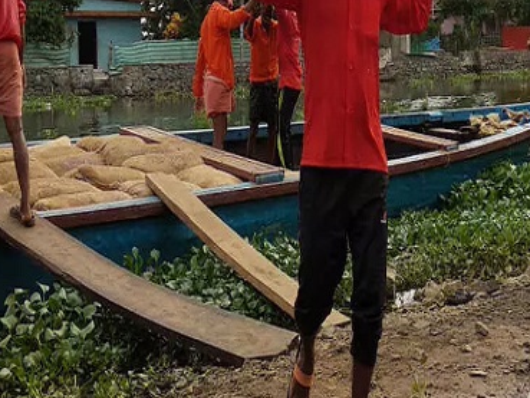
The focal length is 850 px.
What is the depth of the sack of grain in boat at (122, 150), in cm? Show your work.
Edge pixels: (102, 162), (143, 140)
Actual span ≈ 36.9 cm
Apparent span = √((143 - 102)² + (162 - 140)²) = 47 px
Distance = focal length × actual span / apparent span = 850 × 36.9 / 47 = 667.3 cm
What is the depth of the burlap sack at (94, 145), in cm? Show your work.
Edge pixels: (75, 143), (106, 143)
Actual span ≈ 26.1 cm
Apparent span = 106 - 75 = 31 px
Distance = focal length × actual span / apparent span = 850 × 26.1 / 31 = 715.6 cm
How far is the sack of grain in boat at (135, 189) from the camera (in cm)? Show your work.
Edge pixels: (119, 190), (148, 184)
Actual span ≈ 20.4 cm
Apparent span = √((148 - 119)² + (190 - 184)²) = 30 px
Distance = focal length × actual span / apparent span = 850 × 20.4 / 30 = 578.0 cm
